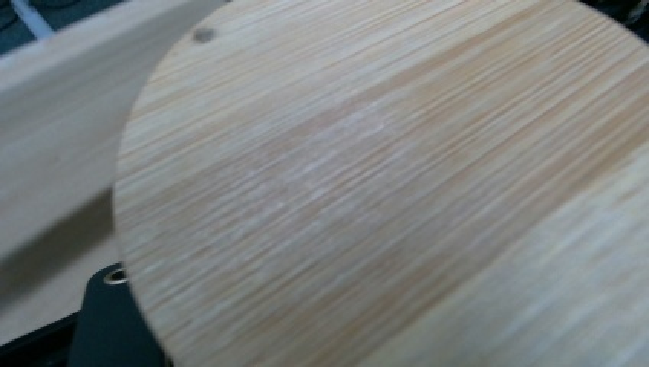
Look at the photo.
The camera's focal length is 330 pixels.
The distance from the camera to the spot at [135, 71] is 39.4 centimeters.
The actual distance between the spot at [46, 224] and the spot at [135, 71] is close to 19.9 centimeters.
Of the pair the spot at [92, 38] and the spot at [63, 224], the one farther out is the spot at [92, 38].
